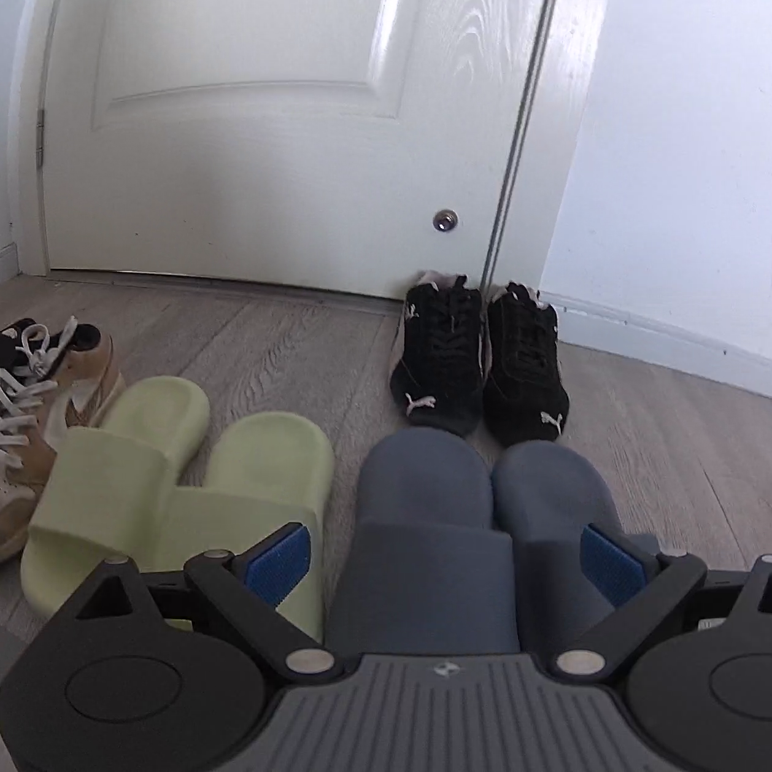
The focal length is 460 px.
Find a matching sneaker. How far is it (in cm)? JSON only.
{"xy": [451, 377], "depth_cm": 43.5}
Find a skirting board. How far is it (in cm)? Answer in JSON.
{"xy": [598, 327], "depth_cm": 63.5}
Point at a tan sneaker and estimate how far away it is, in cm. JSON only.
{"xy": [69, 380], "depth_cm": 27.6}
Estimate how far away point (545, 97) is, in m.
0.460
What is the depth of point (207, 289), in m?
0.611
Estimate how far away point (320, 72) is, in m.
0.448
